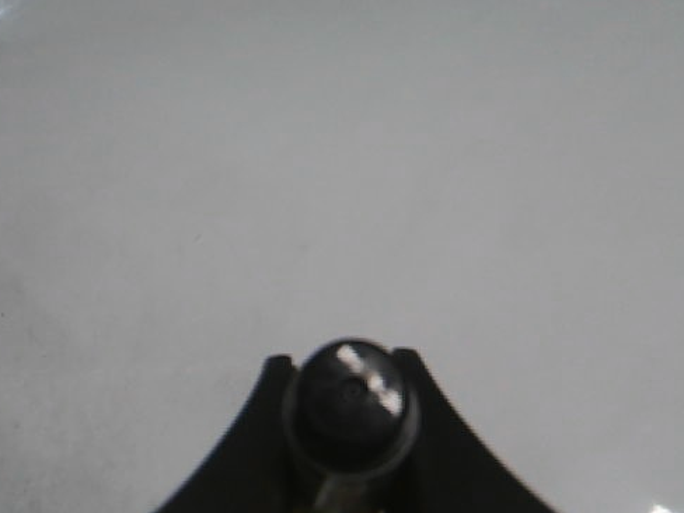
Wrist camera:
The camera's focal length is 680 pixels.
Measured from the camera, the spot at x=276, y=367 is 10.9 centimetres away.
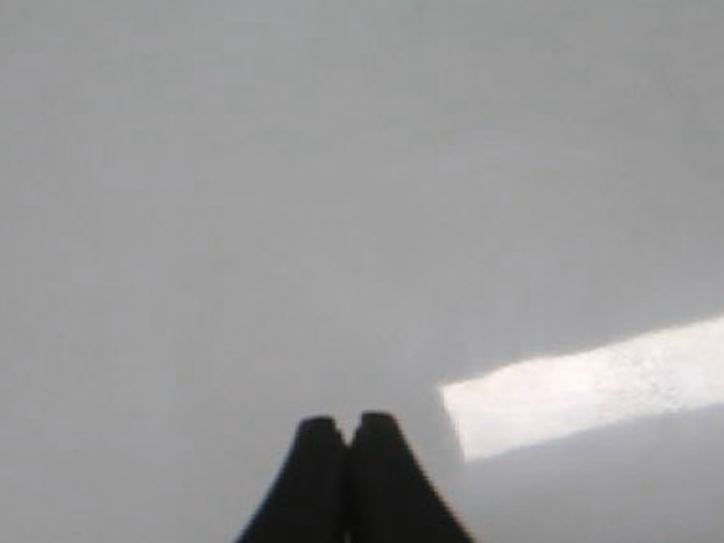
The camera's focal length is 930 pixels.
Measured from the camera, the spot at x=317, y=65 is 31.3 centimetres away.
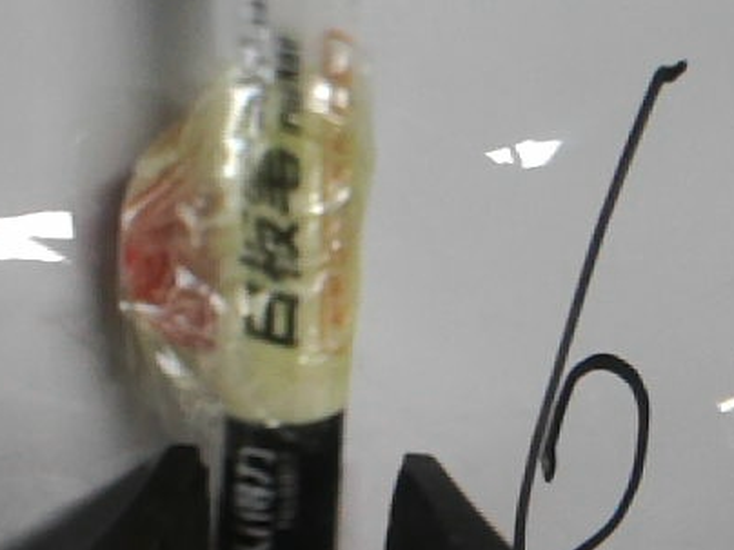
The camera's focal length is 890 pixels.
Measured from the camera, the spot at x=211, y=86 is 9.1 centimetres away.
